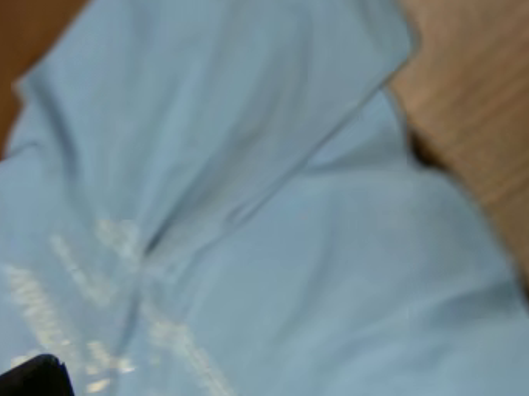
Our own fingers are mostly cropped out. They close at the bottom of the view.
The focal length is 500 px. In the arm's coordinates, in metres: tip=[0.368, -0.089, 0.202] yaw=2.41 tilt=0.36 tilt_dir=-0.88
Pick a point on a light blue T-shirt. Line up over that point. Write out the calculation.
Light blue T-shirt: pixel (209, 240)
Spot straight below the gripper: (437, 132)
Offset right in the image ≈ -0.152 m
Offset up in the image ≈ -0.095 m
Image right, in the arm's axes = (cos(yaw), sin(yaw)) = (cos(2.41), sin(2.41)) = (-0.744, 0.668)
Image up, in the arm's axes = (-sin(yaw), cos(yaw)) = (-0.668, -0.744)
Move = offset right × image right + offset up × image up = -0.152 × (-0.744, 0.668) + (-0.095) × (-0.668, -0.744) = (0.177, -0.031) m
Target = tip + move = (0.368, -0.089) + (0.177, -0.031) = (0.545, -0.120) m
Distance to move = √(0.177² + (-0.031)²) = 0.180 m
Lined up before the move (within 0.02 m)? 0.180 ≥ 0.02, so no
